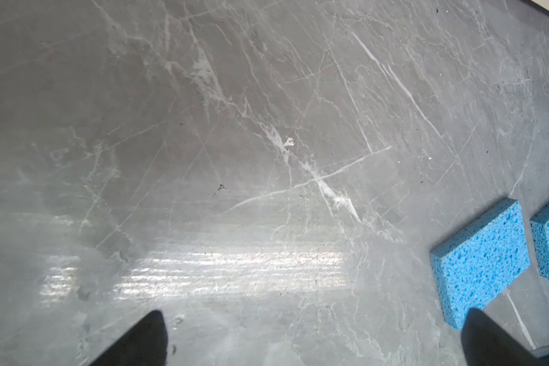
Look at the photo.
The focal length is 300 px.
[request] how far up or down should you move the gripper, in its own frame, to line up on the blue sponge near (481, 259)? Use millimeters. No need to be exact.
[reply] 128 millimeters down
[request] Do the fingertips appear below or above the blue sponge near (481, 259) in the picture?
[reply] below
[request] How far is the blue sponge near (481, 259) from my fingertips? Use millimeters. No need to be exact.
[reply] 257 millimeters
